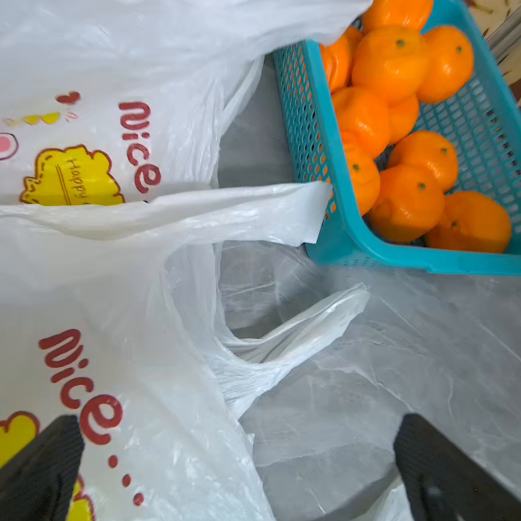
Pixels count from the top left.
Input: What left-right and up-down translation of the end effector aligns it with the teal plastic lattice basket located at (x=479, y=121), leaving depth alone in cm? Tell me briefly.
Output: About 27.8 centimetres right and 3.6 centimetres up.
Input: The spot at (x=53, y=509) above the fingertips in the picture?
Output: No.
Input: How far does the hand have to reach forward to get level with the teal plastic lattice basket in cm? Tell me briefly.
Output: It's 33.9 centimetres.
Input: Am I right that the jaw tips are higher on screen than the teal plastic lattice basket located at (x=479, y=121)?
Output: No.
